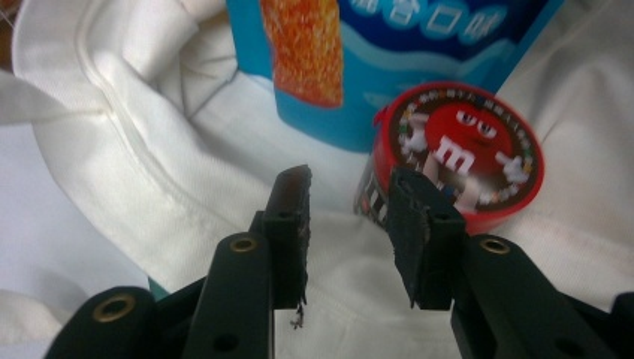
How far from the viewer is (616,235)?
13.1 centimetres

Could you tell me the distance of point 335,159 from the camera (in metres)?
0.208

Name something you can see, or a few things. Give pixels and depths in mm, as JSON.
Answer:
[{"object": "white bag", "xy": [150, 150], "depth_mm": 135}, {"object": "red candy tub", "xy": [456, 153], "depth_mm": 122}]

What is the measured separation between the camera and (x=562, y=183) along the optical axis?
149 mm

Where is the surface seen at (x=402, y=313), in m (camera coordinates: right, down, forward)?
(0.039, 0.061, 0.147)

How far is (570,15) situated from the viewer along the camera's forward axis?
157 millimetres

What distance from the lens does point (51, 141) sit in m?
0.127

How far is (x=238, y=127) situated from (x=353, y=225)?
4.12 inches

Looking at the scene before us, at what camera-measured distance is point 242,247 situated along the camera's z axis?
0.213 feet

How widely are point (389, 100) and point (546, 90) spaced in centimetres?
8.2

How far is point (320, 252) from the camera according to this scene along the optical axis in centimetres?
15.6

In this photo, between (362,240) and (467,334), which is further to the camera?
(362,240)

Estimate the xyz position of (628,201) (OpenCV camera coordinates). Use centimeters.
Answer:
(12.8, 0.9, 13.3)

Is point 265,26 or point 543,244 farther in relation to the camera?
point 265,26

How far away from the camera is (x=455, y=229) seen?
6.8 centimetres

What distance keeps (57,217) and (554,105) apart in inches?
10.67

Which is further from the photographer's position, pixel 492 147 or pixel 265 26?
pixel 265 26

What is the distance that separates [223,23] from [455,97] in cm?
15.9
